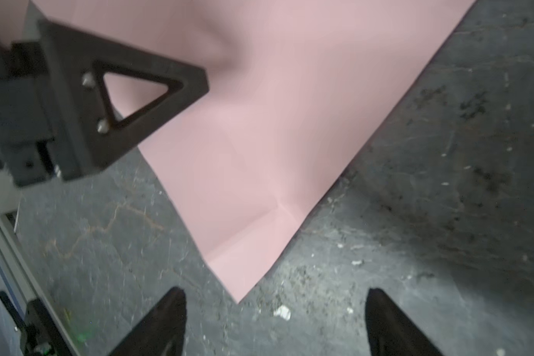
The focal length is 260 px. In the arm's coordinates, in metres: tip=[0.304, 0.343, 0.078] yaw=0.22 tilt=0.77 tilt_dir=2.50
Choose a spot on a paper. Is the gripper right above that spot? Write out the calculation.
Paper: at (314, 12)
Where the gripper would land: (336, 252)
Error right in the picture ≈ -0.010 m
Error up in the picture ≈ 0.139 m
Picture right, in the arm's axes = (cos(yaw), sin(yaw)) = (cos(0.22), sin(0.22)) = (0.976, 0.218)
Picture up, in the arm's axes = (-sin(yaw), cos(yaw)) = (-0.218, 0.976)
Move = error right × picture right + error up × picture up = -0.010 × (0.976, 0.218) + 0.139 × (-0.218, 0.976) = (-0.040, 0.133) m
Target = tip + move = (0.304, 0.343) + (-0.040, 0.133) = (0.264, 0.476) m
Distance to move = √((-0.040)² + 0.133²) = 0.139 m
Lined up (within 0.02 m)? 0.139 ≥ 0.02, so no
